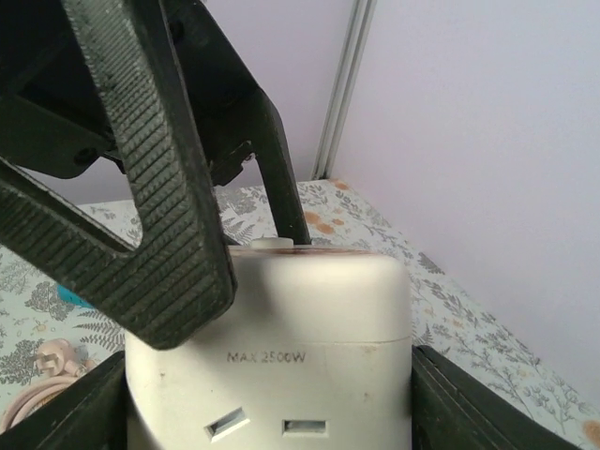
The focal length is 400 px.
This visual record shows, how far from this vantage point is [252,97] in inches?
5.75

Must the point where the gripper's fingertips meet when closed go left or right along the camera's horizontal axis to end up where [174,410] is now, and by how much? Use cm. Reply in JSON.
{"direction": "left", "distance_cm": 1.7}

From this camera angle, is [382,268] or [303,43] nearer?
[382,268]

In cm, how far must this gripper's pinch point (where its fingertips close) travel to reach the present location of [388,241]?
66.4

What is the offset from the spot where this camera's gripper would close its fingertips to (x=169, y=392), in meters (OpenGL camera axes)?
(-0.018, 0.004, 0.023)

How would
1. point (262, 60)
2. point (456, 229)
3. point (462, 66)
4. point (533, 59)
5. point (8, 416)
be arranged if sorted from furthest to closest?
1. point (262, 60)
2. point (456, 229)
3. point (462, 66)
4. point (533, 59)
5. point (8, 416)

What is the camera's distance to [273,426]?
0.239ft

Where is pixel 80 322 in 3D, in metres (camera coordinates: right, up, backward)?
(-0.264, -0.117, -0.459)

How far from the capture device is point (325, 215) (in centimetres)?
76.9

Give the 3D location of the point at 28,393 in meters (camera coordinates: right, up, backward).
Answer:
(-0.271, -0.168, -0.375)

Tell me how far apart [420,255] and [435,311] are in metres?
0.137

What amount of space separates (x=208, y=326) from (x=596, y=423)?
0.609m

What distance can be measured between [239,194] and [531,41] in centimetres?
49.9

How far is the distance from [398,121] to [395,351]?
70.4cm

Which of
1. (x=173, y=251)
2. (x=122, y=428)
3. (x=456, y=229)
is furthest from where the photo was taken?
(x=456, y=229)

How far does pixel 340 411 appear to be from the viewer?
2.88 inches

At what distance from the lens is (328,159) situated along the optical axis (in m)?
0.912

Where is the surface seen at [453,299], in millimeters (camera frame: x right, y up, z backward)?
(235, -115, -640)

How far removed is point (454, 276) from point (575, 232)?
0.199m

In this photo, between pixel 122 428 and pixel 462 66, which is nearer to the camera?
pixel 122 428

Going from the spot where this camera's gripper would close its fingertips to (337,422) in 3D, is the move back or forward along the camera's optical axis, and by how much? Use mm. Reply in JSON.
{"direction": "back", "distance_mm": 22}

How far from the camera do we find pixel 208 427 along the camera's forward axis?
7.3 cm

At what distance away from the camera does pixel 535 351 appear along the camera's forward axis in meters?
0.578

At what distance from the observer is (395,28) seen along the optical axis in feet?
2.307

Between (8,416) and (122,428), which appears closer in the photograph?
(122,428)

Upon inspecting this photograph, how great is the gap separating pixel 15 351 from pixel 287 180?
1.440 ft

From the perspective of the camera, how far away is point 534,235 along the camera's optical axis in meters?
0.556
